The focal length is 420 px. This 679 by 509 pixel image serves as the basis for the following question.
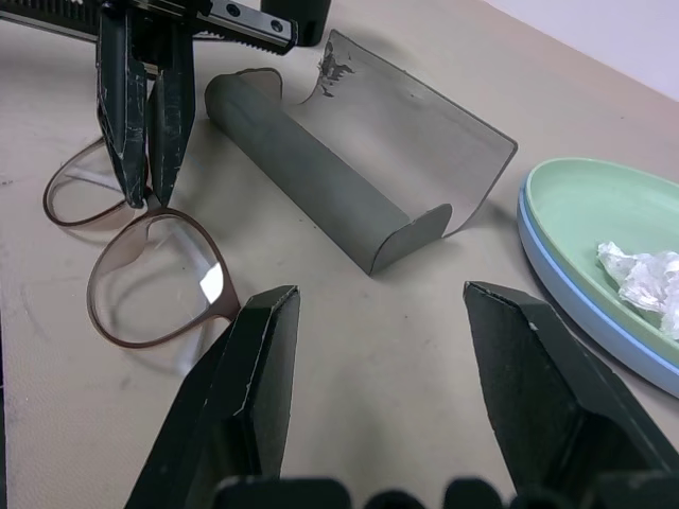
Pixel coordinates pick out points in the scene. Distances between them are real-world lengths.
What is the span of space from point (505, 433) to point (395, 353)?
8.1 centimetres

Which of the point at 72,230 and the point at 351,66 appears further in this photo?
the point at 351,66

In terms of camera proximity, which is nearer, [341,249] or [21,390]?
[21,390]

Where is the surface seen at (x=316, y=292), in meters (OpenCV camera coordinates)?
(-0.008, 0.015, 0.174)

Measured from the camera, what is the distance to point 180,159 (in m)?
0.170

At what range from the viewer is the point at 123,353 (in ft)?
0.450

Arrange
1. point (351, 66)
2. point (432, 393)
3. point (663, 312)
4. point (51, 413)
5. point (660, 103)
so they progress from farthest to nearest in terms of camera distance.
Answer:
point (660, 103)
point (351, 66)
point (663, 312)
point (432, 393)
point (51, 413)

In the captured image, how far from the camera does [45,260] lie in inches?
6.13

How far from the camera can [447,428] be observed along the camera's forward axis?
14.3cm

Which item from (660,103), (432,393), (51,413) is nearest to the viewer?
(51,413)

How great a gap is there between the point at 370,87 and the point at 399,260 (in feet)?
0.378

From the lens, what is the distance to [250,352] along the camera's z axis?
0.230ft

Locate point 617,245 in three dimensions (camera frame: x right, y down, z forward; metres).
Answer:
(0.164, -0.006, 0.240)

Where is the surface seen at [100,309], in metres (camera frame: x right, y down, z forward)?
(-0.083, 0.019, 0.147)

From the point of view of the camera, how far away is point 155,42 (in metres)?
0.168

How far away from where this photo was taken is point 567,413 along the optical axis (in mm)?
62

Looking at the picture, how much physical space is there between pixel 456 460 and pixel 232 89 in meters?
0.207

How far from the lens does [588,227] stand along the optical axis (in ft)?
0.798

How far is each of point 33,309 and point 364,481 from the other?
0.123 metres

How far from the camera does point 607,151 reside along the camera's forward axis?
0.362 m

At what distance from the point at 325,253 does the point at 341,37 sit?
14.4 centimetres

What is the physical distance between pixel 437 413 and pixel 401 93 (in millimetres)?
171

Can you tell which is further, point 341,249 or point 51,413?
point 341,249
